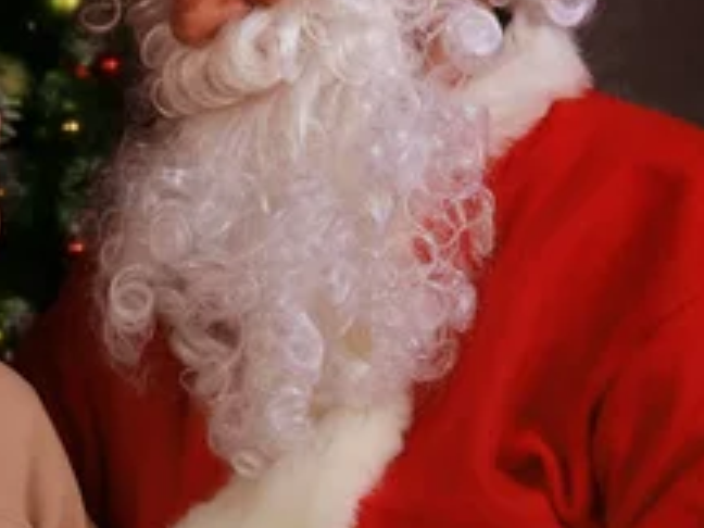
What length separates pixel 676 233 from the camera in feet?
6.87

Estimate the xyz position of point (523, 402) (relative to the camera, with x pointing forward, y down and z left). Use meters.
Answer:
(2.13, 0.14, -0.18)

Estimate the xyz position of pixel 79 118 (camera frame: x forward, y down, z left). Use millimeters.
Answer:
(2912, -204, 383)

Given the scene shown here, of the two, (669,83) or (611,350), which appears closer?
(611,350)

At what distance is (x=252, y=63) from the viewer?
2190 mm

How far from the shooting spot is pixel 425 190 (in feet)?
7.11

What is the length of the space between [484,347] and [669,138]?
1.02 feet

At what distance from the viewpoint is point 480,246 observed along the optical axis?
7.12ft

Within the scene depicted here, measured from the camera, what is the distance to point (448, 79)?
7.42 feet

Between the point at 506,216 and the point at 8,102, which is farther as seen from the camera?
the point at 8,102

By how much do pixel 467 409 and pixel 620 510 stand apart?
0.61 feet

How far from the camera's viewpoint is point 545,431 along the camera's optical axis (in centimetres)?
213

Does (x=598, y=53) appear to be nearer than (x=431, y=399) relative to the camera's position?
No

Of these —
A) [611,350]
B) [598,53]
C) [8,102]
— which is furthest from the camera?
[598,53]

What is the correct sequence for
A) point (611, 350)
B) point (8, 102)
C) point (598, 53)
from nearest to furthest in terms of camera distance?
1. point (611, 350)
2. point (8, 102)
3. point (598, 53)

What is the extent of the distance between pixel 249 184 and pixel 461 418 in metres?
0.34

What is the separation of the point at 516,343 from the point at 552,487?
0.15 metres

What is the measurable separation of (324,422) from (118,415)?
0.31m

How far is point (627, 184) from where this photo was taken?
2171mm

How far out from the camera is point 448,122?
7.18 ft

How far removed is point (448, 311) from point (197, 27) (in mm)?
414

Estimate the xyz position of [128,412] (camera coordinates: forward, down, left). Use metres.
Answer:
(2.33, 0.17, 0.25)

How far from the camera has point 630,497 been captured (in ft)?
6.68
